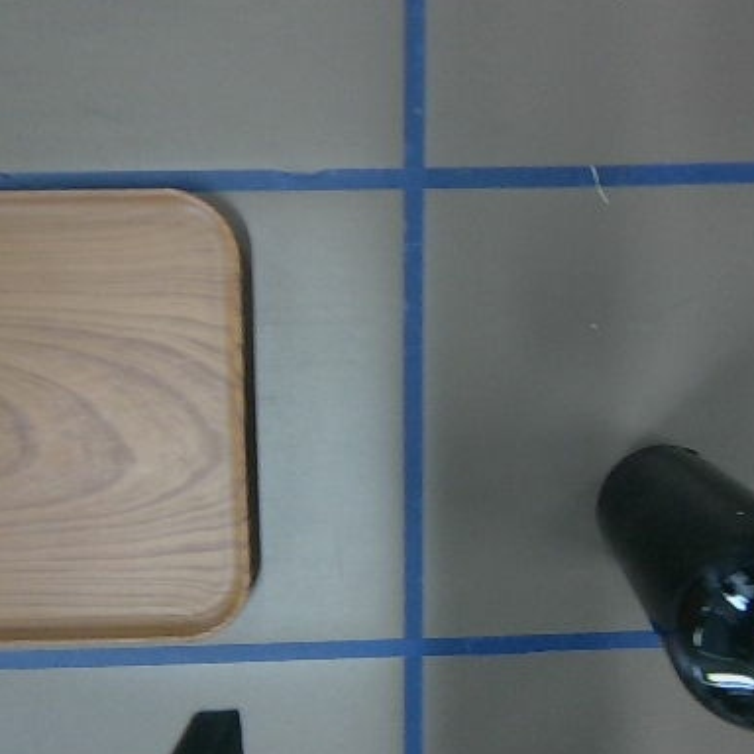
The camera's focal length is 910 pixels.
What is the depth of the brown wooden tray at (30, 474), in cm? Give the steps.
Physical span ≈ 22.4 cm
Edges: (25, 192), (31, 638)
Span in pixels = √((31 - 25)² + (638 - 192)²) = 446 px
Depth = focal length · physical span / span in pixels = 910 · 22.4 / 446 = 45.7 cm
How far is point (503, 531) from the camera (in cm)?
46.9
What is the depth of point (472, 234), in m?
0.440
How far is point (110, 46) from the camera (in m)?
0.418
